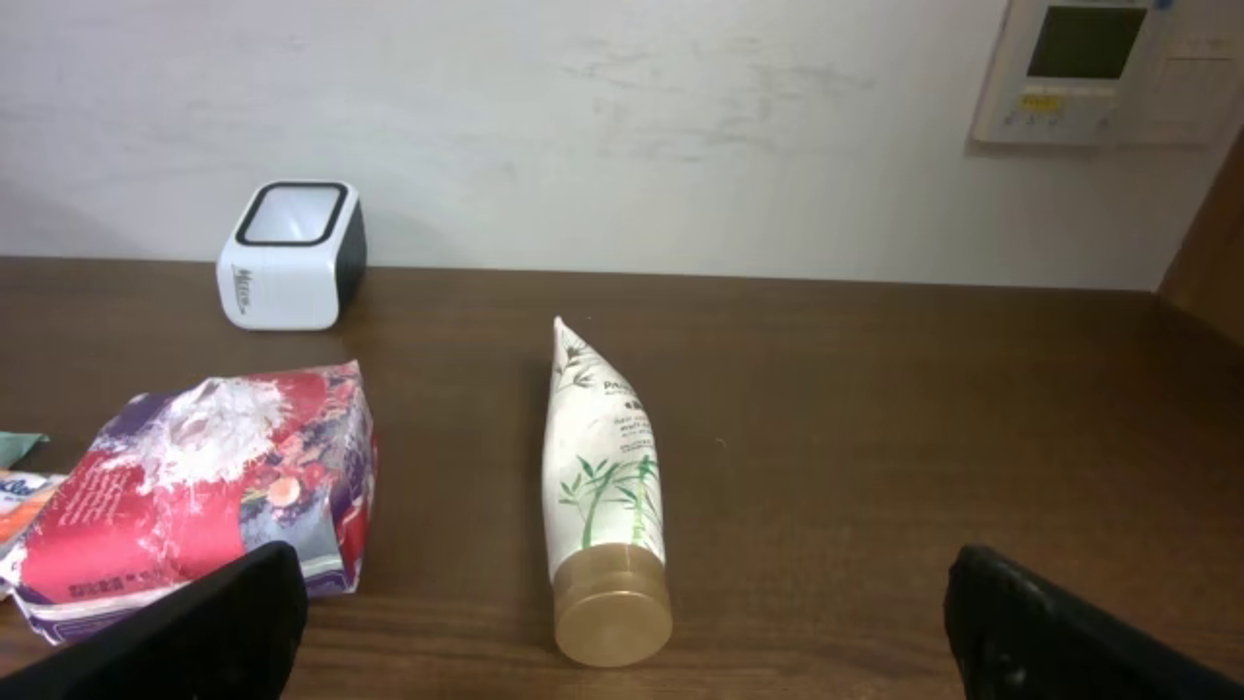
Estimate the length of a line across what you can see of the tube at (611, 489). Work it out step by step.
True span ~ 5.5 cm
Opposite edges: (542, 496), (660, 485)
Apparent span = sqrt((660 - 542)**2 + (496 - 485)**2) = 119 px
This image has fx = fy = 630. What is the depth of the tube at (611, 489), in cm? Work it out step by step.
Distance = focal length * true span / apparent span = 630 * 5.5 / 119 = 29.1 cm
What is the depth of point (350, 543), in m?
0.281
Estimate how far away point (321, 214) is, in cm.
51.9
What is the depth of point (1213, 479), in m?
0.389
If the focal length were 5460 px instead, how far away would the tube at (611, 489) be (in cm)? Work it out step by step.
Distance = focal length * true span / apparent span = 5460 * 5.5 / 119 = 252.4 cm
